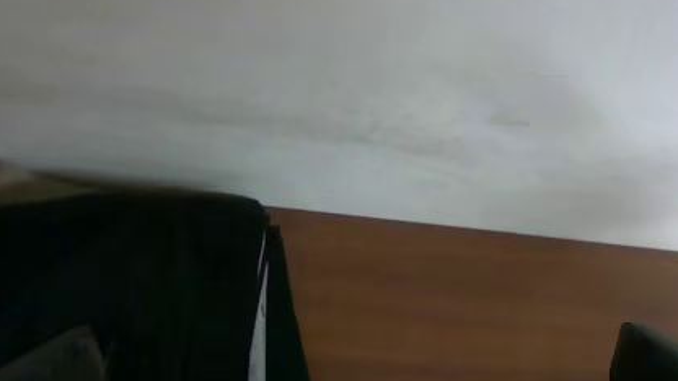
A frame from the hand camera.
(1) What depth does the camera see pixel (180, 74) at (cm)? Return JSON.
Solution: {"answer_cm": 40.9}
(2) Is pixel (657, 109) nearer than 20 cm to the camera or not? Return JSON.
Solution: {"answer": false}
(3) In this picture, how far from the camera is the white wall at (361, 52) (cm)? Return JSON.
Solution: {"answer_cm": 39.0}
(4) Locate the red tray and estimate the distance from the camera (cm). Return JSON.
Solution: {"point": null, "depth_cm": null}
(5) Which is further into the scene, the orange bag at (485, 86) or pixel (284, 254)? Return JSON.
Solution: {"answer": null}
